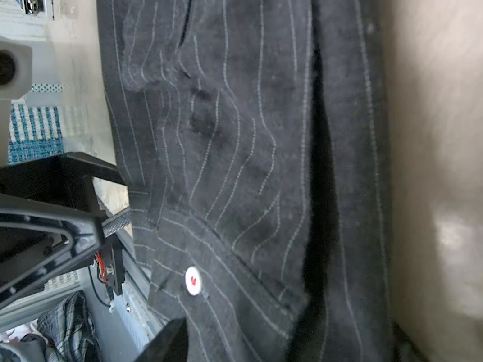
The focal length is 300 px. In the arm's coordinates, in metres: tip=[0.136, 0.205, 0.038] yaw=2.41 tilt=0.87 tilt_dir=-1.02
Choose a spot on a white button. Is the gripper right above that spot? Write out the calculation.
White button: at (192, 276)
Going straight down, the gripper lands at: (281, 336)
Offset right in the picture ≈ -0.056 m
Offset up in the picture ≈ -0.006 m (as if seen from straight overhead; perspective puts the point's pixel above the landing spot)
Picture right, in the arm's axes = (cos(yaw), sin(yaw)) = (cos(2.41), sin(2.41)) = (-0.744, 0.668)
Picture up, in the arm's axes = (-sin(yaw), cos(yaw)) = (-0.668, -0.744)
Move = offset right × picture right + offset up × picture up = -0.056 × (-0.744, 0.668) + (-0.006) × (-0.668, -0.744) = (0.046, -0.033) m
New position = tip + move = (0.136, 0.205) + (0.046, -0.033) = (0.182, 0.172) m
Distance to move = √(0.046² + (-0.033)²) = 0.057 m
Lined up (within 0.02 m)? 0.057 ≥ 0.02, so no
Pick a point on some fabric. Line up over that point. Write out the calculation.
Fabric: at (243, 77)
Going straight down, the gripper lands at: (281, 336)
Offset right in the picture ≈ -0.022 m
Offset up in the picture ≈ 0.074 m
Picture right, in the arm's axes = (cos(yaw), sin(yaw)) = (cos(2.41), sin(2.41)) = (-0.744, 0.668)
Picture up, in the arm's axes = (-sin(yaw), cos(yaw)) = (-0.668, -0.744)
Move = offset right × picture right + offset up × picture up = -0.022 × (-0.744, 0.668) + 0.074 × (-0.668, -0.744) = (-0.033, -0.070) m
New position = tip + move = (0.136, 0.205) + (-0.033, -0.070) = (0.103, 0.135) m
Distance to move = √((-0.033)² + (-0.070)²) = 0.077 m
Already lined up (within 0.02 m)? 0.077 ≥ 0.02, so no
